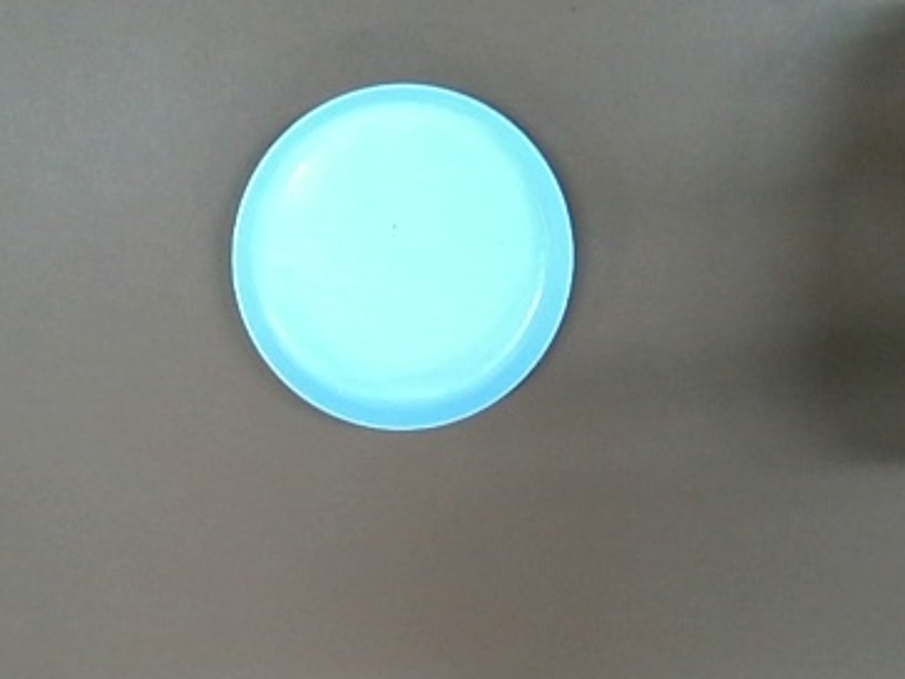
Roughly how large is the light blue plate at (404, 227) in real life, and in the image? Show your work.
True span ~ 18.5 cm
Opposite edges: (404, 85), (404, 429)
Apparent span = 429 - 85 = 344 px
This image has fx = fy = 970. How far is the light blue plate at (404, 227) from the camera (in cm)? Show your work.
Distance from the camera = focal length * true span / apparent span = 970 * 18.5 / 344 = 52.2 cm
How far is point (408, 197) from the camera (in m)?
0.525
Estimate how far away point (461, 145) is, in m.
0.515
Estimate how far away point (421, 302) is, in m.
0.543
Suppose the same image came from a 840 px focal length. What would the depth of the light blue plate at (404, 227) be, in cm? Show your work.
Distance from the camera = focal length * true span / apparent span = 840 * 18.5 / 344 = 45.2 cm
